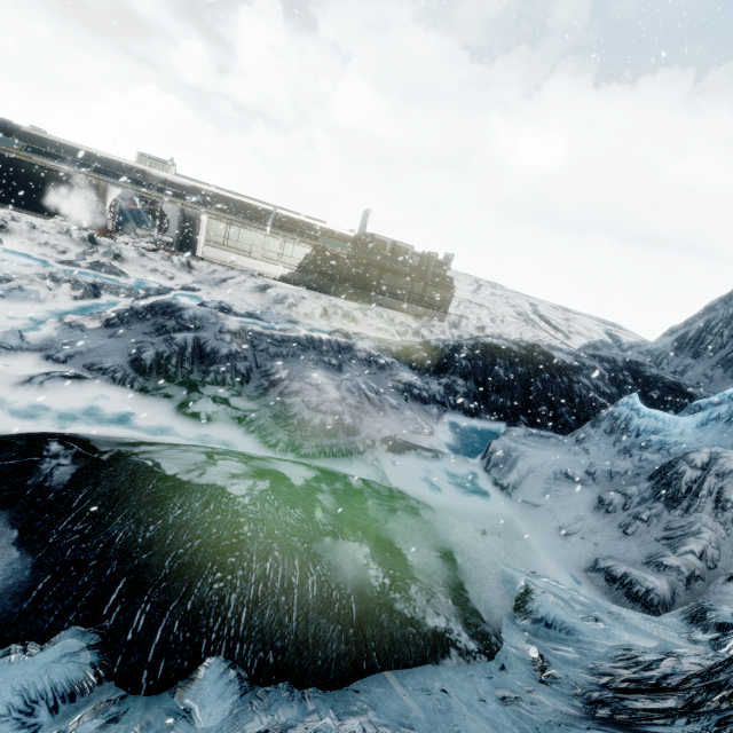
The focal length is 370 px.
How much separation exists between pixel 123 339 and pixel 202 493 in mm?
7571

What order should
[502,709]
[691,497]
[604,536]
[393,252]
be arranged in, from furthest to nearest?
1. [393,252]
2. [604,536]
3. [691,497]
4. [502,709]

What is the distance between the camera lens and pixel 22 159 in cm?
2120

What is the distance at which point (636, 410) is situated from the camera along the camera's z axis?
1051 centimetres

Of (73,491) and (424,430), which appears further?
(424,430)

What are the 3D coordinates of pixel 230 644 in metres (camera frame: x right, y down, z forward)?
(-1.41, 2.89, 3.82)

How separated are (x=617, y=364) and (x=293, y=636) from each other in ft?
74.2

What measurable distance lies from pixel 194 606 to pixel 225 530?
2.73ft

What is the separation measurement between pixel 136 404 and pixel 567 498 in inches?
413

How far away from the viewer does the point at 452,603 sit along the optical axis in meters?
5.33

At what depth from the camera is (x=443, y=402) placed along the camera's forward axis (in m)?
14.1

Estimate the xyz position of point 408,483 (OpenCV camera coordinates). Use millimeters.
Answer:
(999, 2805, 8758)

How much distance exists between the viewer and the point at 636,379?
20.2 metres

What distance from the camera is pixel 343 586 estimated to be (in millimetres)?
4727

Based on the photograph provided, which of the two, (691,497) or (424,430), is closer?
(691,497)

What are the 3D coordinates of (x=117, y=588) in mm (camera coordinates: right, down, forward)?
(-2672, 2377, 3932)

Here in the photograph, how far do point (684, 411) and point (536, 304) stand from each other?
47.0 meters

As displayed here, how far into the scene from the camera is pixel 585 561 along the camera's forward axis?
7.53 meters

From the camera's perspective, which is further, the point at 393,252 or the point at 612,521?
the point at 393,252

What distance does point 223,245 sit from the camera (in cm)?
2445

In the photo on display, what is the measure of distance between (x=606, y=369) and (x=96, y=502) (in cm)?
2281

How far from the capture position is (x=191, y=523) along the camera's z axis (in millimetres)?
4539

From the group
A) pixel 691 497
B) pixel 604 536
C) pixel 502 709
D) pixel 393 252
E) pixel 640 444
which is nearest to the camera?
pixel 502 709
